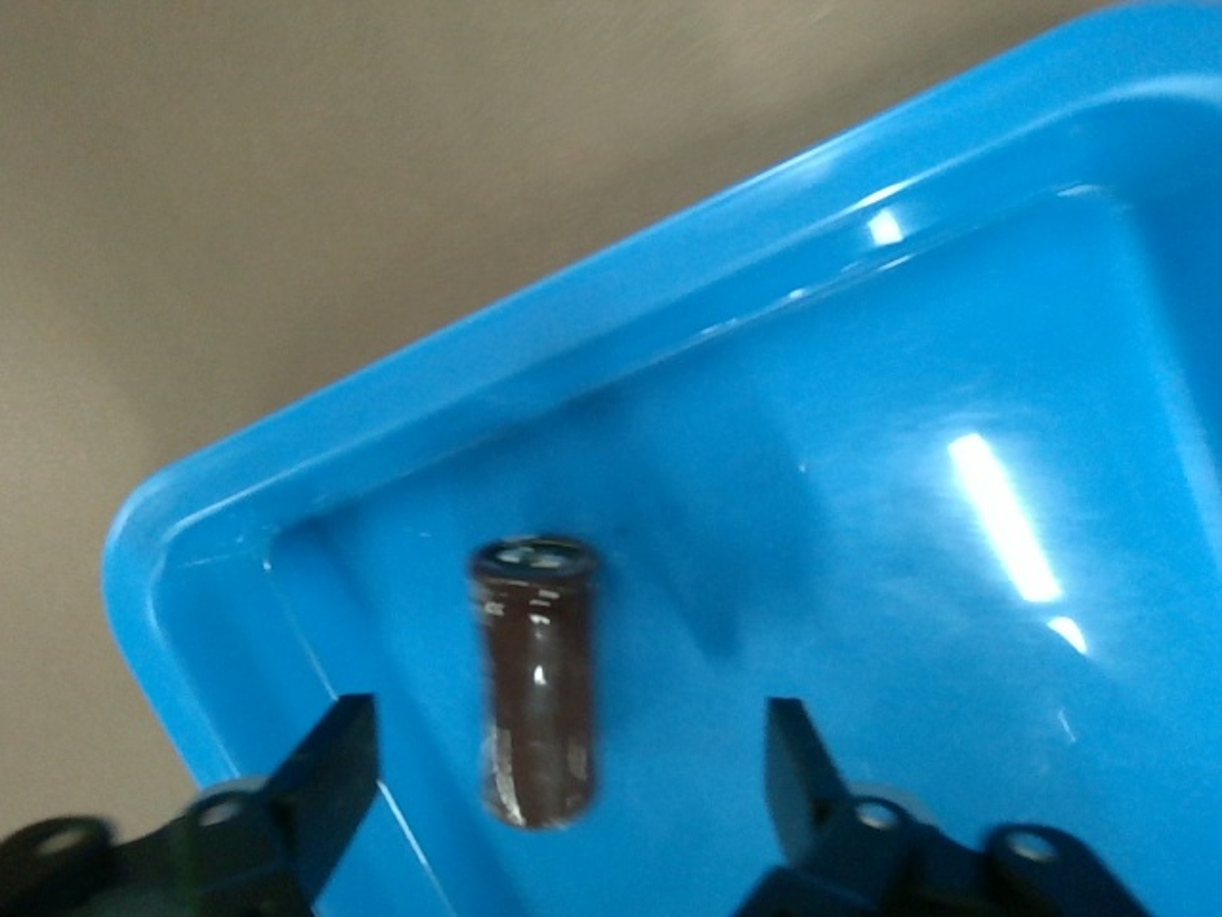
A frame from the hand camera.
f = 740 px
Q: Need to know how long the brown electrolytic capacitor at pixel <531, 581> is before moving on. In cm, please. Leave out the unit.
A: 6.6
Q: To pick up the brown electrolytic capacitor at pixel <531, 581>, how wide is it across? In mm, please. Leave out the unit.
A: 23
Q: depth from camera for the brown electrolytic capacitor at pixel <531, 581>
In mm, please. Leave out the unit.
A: 155
